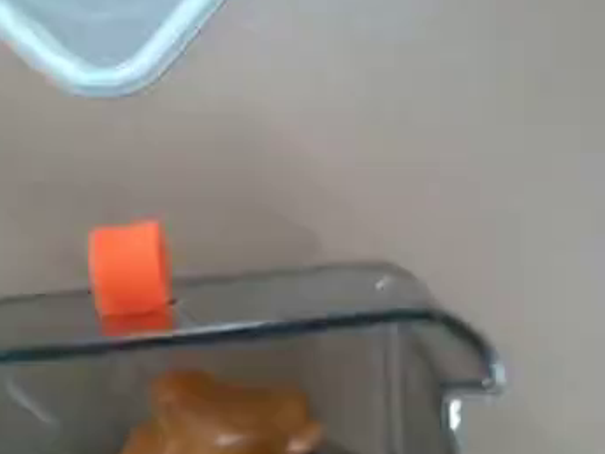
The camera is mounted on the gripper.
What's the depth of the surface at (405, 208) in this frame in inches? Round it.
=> From the viewpoint of this photo, the surface at (405, 208) is 10 in away.
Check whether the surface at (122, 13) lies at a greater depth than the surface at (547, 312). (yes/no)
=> no
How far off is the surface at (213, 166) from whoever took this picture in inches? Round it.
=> The surface at (213, 166) is at a depth of 10 in.
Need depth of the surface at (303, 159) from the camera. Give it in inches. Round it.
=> Seen from the camera, the surface at (303, 159) lies at a depth of 10 in.
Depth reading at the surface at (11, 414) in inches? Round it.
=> The z-distance from the camera to the surface at (11, 414) is 11 in.
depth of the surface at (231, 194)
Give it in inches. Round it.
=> In camera coordinates, the surface at (231, 194) has a depth of 10 in.
